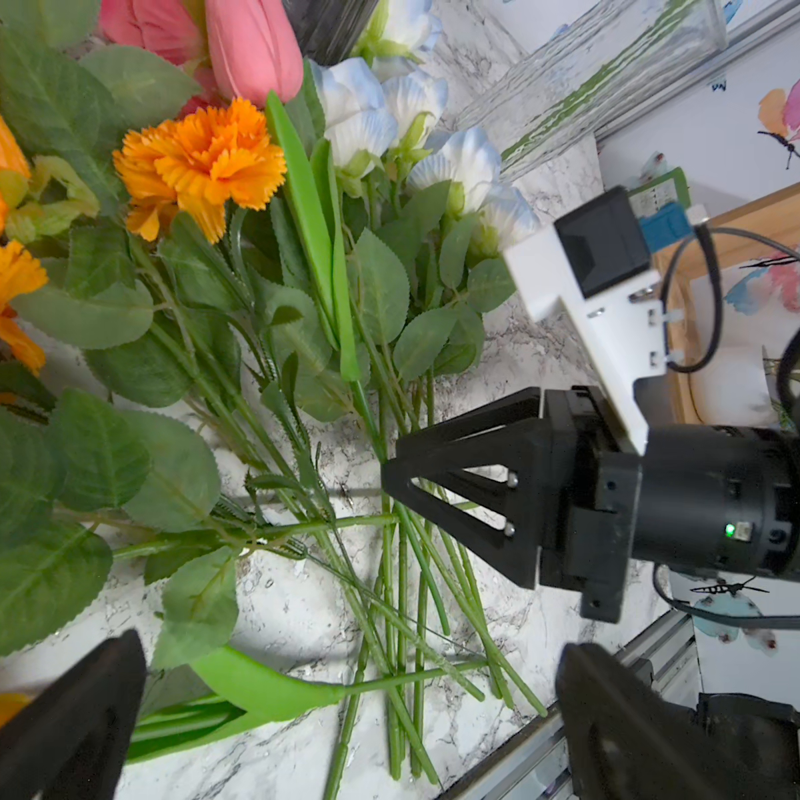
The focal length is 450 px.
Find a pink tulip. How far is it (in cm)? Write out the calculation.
Location: (256, 54)
Edges: (210, 56), (298, 46)
Size in the image = √((298 − 210)² + (56 − 46)²) = 89 px
Actual size ≈ 3.5 cm
Depth = focal length × actual size ÷ size in the image = 450 × 3.5 ÷ 89 = 17.7 cm
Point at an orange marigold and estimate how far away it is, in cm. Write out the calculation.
Location: (207, 159)
Edges: (133, 199), (282, 152)
Size in the image = √((282 − 133)² + (199 − 152)²) = 156 px
Actual size ≈ 6.0 cm
Depth = focal length × actual size ÷ size in the image = 450 × 6.0 ÷ 156 = 17.3 cm
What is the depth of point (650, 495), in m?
0.16
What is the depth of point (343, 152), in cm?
24.7
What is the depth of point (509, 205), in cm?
33.0
